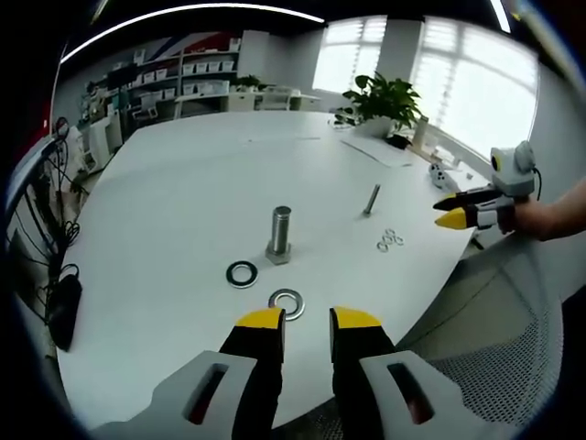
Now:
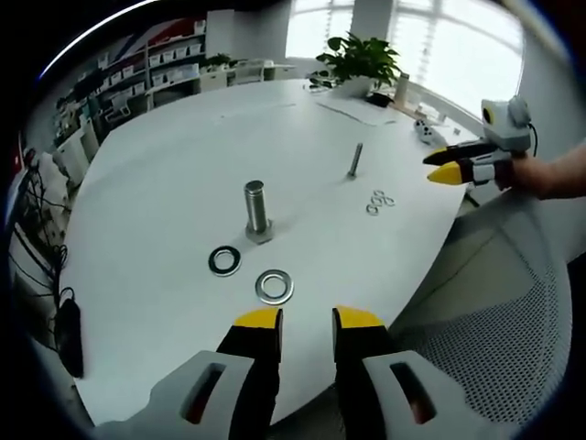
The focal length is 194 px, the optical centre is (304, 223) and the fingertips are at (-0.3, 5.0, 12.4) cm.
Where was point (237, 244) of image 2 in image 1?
[256, 261]
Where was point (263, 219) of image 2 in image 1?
[284, 242]
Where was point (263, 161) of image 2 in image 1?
[286, 189]
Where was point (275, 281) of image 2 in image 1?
[288, 299]
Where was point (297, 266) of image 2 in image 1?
[310, 288]
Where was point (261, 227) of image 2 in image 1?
[281, 249]
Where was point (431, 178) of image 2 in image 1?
[439, 222]
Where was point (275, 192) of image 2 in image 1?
[298, 219]
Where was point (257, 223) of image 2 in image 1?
[278, 245]
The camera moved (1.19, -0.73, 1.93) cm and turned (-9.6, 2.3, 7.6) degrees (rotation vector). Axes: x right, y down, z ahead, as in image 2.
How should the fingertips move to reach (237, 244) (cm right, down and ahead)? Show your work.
Same point in image 1: (256, 261)
Lens distortion: too large to triangulate
Depth by eye ≈ 20.4 cm
Right of the camera ≈ -7.3 cm
Down from the camera ≈ 2.3 cm
Offset = (right, down, depth) - fingertips = (-7.3, 2.3, 20.4) - (-0.3, 5.0, 12.4) = (-7.0, -2.7, 8.0) cm
Would closing now pinch that exact spot? no
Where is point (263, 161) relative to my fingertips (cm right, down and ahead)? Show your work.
Same point in image 1: (286, 189)
Lens distortion: small
With the camera's turn undone = (286, 189) rotated by (9.6, -2.3, -7.6) degrees = (270, 157)
Shift in x = 270 - 263 = 7 px, too small to triangulate
Depth by eye ≈ 31.2 cm
Right of the camera ≈ -7.0 cm
Down from the camera ≈ -10.4 cm
Offset = (right, down, depth) - fingertips = (-7.0, -10.4, 31.2) - (-0.3, 5.0, 12.4) = (-6.7, -15.4, 18.8) cm
Would closing now pinch that exact spot? no
